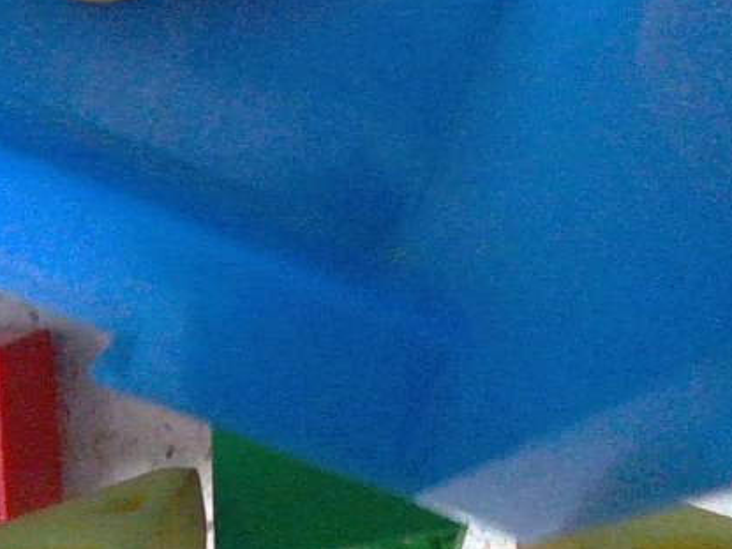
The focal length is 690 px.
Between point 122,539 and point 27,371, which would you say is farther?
point 27,371

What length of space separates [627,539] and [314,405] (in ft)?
0.125

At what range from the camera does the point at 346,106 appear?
0.356ft

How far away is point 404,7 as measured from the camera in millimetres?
108

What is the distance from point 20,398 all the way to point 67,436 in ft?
0.058

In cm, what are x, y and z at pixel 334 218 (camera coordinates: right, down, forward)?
(-0.5, -0.9, 10.9)

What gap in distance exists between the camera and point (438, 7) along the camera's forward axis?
10.9 centimetres

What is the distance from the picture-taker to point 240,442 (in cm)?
9.0

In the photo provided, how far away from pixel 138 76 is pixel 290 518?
2.72 inches

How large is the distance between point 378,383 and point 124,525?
3.7 centimetres

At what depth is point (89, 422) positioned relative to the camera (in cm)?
11.3

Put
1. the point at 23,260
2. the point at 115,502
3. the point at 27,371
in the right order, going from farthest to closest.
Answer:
1. the point at 27,371
2. the point at 115,502
3. the point at 23,260

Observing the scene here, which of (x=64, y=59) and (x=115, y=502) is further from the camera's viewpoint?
(x=64, y=59)

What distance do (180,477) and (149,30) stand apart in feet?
0.220

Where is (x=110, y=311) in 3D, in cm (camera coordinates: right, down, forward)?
(-2.0, 0.3, 5.3)

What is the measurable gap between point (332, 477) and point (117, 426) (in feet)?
0.146

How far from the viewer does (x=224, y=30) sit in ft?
0.349

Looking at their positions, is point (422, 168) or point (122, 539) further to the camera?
point (422, 168)

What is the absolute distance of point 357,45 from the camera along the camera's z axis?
0.108m

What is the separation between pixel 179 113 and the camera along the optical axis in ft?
0.349

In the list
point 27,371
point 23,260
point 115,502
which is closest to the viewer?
point 23,260

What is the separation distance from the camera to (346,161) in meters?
0.109

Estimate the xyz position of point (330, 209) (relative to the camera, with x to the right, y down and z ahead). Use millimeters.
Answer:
(-6, -10, 109)
